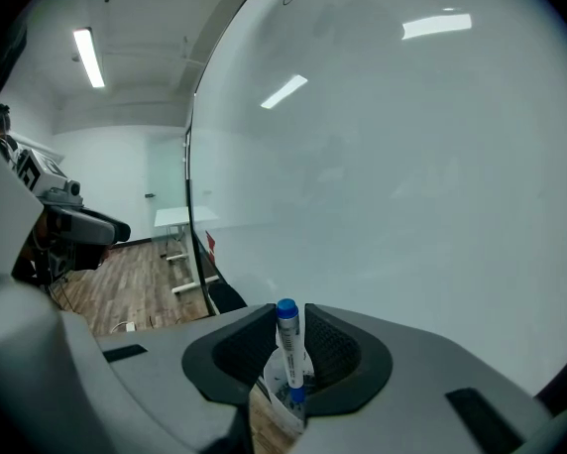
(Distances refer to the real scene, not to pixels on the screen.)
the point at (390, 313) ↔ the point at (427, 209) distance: 3 in
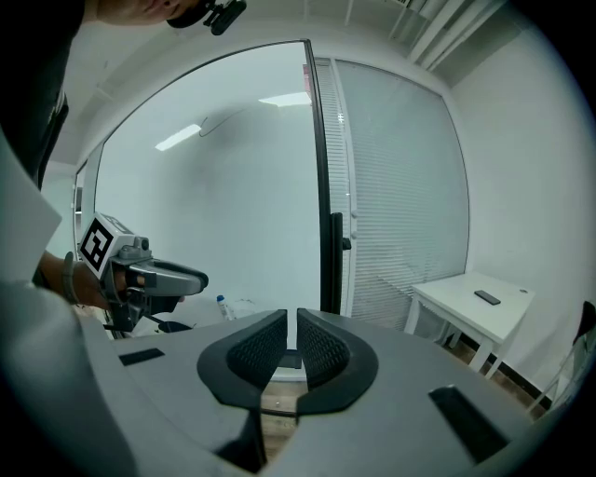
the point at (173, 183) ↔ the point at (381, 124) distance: 44 in
